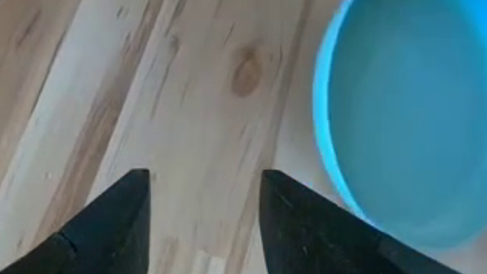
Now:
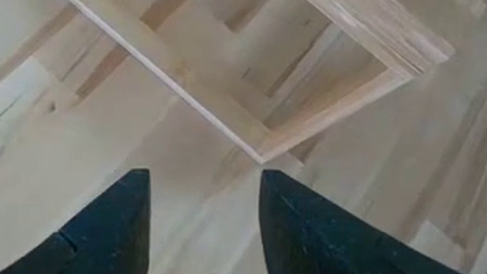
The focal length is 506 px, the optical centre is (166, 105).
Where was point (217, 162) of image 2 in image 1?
out of view
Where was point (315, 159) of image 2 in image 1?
out of view
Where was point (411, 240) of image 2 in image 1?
out of view
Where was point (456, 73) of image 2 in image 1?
out of view
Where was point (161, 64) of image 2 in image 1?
out of view
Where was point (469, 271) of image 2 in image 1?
out of view
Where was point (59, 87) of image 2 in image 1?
out of view
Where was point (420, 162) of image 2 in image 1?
out of view
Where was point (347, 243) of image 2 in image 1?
on the gripper
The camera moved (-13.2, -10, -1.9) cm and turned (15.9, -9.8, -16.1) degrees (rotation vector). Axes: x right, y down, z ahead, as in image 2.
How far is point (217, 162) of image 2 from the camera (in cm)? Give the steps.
Match in image 1: out of view, so can't triangulate
Depth by eye: about 32.2 cm
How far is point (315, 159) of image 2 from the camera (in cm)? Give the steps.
Match in image 1: out of view, so can't triangulate
Depth by eye: about 34.0 cm
